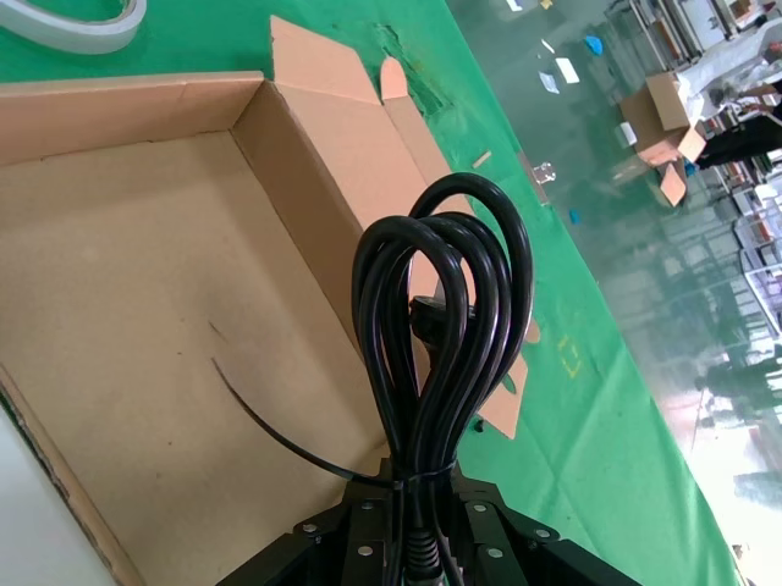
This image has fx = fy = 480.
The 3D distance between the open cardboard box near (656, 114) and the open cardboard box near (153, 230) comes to 428 cm.
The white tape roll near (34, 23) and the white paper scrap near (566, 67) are 387 cm apart.
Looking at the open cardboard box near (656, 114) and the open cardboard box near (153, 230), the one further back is the open cardboard box near (656, 114).
